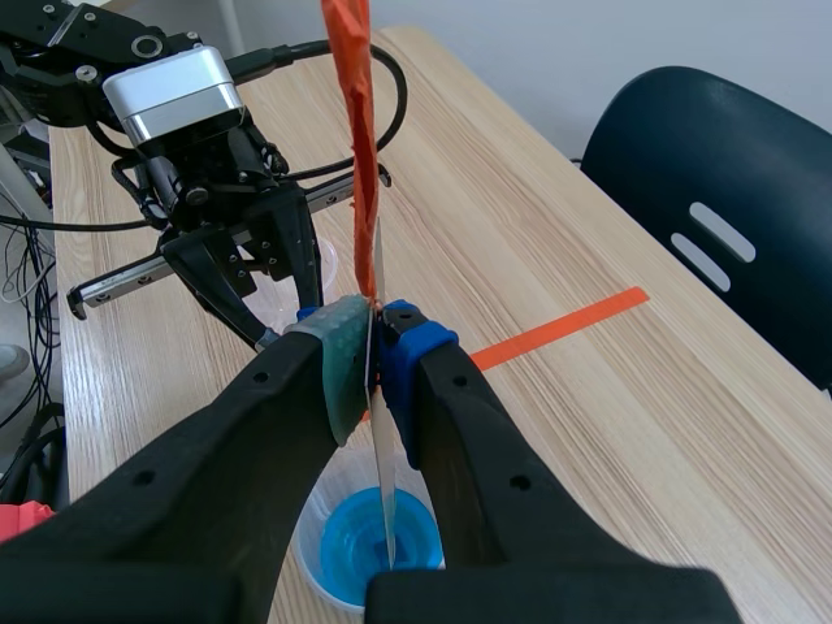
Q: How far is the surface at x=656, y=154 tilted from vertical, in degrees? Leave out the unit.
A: 25
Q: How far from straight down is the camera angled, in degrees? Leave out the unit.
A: 37
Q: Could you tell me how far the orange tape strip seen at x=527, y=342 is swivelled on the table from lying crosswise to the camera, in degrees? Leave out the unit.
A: 24
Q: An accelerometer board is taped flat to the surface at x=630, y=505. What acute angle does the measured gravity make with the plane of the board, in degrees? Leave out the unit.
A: 90
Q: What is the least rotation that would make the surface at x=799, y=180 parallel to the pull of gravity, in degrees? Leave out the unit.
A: 52
